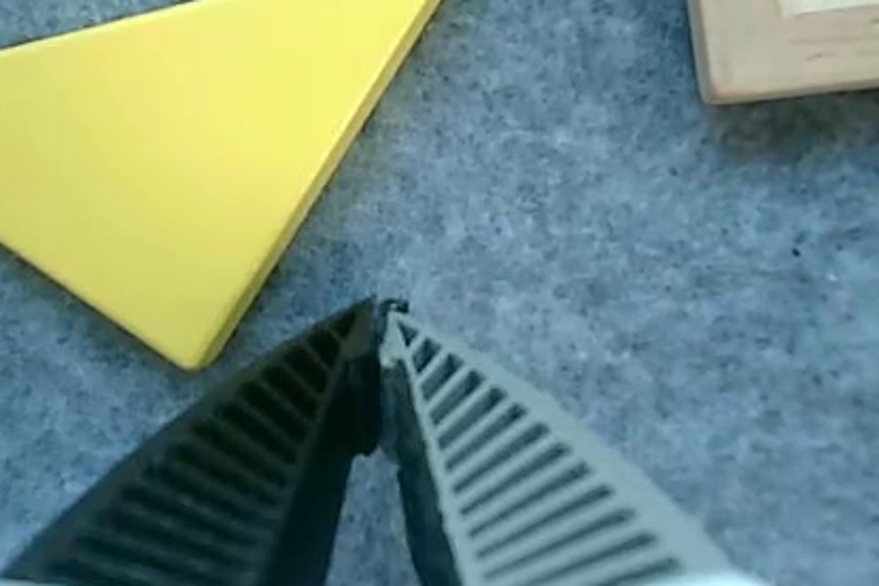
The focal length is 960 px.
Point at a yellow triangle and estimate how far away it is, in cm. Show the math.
Pixel: (147, 153)
Endpoints: (137, 18), (220, 343)
Size in pixels = √((220 - 137)² + (343 - 18)²) = 335 px
Actual size ≈ 4.4 cm
Distance from the camera = focal length × actual size / size in pixels = 960 × 4.4 / 335 = 12.6 cm
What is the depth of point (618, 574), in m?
0.078
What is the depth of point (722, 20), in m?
0.118
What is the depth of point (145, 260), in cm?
12.3
